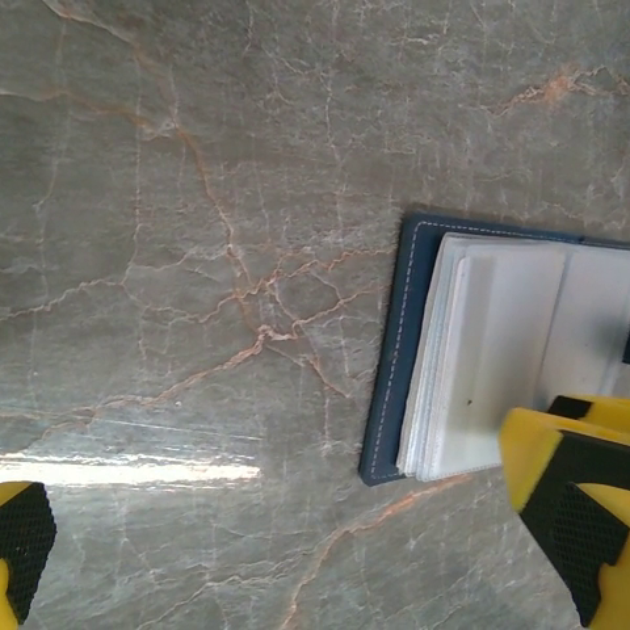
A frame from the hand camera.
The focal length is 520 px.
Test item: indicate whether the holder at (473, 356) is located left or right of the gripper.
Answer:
right
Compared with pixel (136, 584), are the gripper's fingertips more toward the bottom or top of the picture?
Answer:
top
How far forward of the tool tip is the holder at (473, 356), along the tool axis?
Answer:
10.5 centimeters
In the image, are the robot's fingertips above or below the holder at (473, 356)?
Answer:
below
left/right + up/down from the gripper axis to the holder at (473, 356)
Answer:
right: 6.6 centimeters, down: 2.9 centimeters
